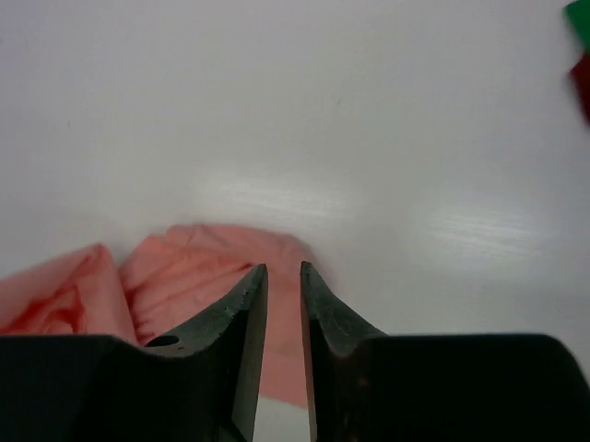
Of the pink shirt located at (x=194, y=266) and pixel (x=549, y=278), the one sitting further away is the pink shirt located at (x=194, y=266).
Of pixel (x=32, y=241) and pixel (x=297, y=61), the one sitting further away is pixel (x=32, y=241).
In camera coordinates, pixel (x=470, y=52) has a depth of 14 inches.
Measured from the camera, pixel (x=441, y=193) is 14 inches away.
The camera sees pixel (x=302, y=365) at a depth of 15 inches.
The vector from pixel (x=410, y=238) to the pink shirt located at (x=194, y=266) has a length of 9 inches.
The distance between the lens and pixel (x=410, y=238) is 14 inches.
